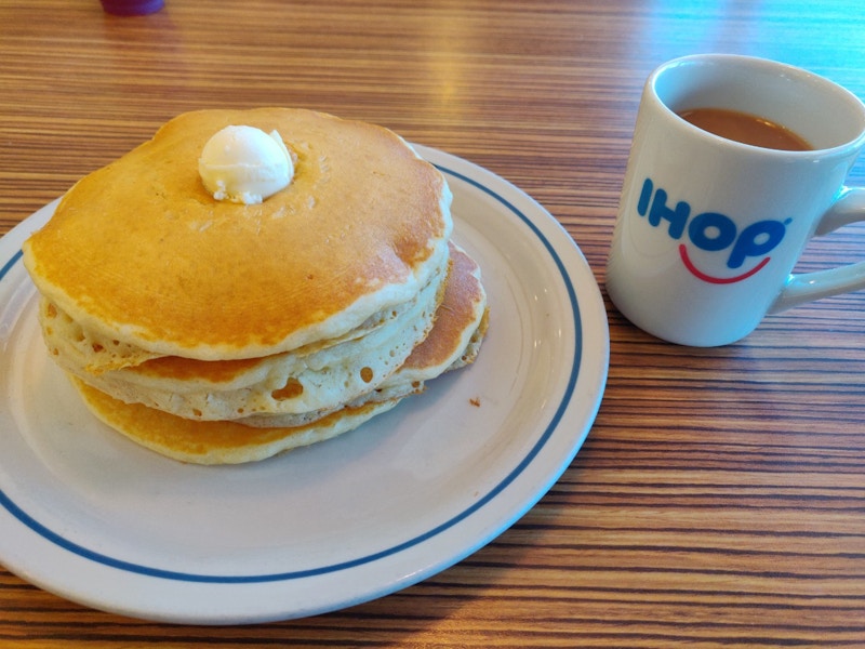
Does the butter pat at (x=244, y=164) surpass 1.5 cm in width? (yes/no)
Yes
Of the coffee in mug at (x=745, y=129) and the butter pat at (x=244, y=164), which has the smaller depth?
butter pat
